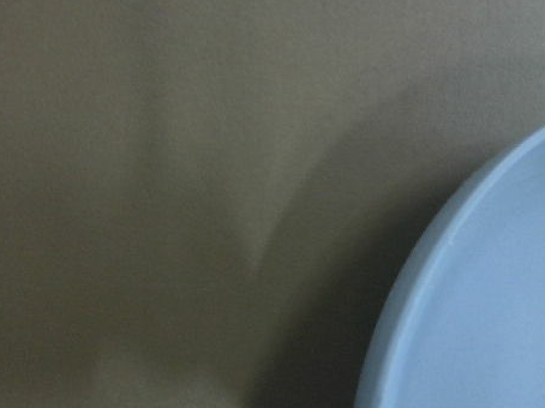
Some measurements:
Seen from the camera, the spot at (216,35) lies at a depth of 5.4 inches.
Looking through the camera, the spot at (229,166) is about 5.7 inches away.
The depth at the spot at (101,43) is 5.1 inches.
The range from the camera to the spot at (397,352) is 6.3 inches.
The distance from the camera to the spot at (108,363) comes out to 5.6 inches.
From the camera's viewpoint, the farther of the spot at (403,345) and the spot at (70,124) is the spot at (403,345).
